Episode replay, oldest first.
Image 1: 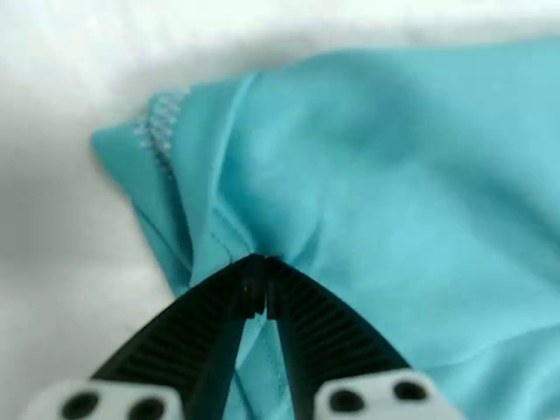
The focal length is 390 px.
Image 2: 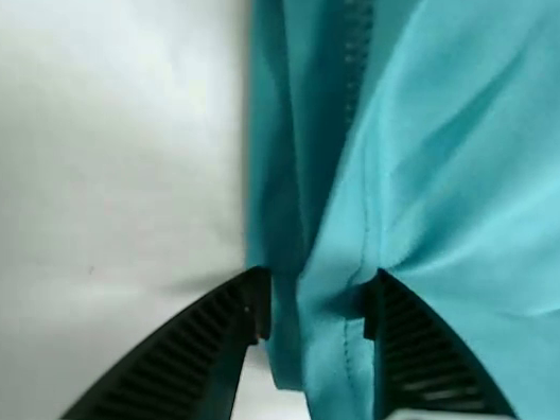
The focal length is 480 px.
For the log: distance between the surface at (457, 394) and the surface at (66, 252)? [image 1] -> 15.1 centimetres
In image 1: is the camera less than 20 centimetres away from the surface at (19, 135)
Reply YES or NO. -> YES
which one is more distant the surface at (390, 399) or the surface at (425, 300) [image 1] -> The surface at (425, 300)
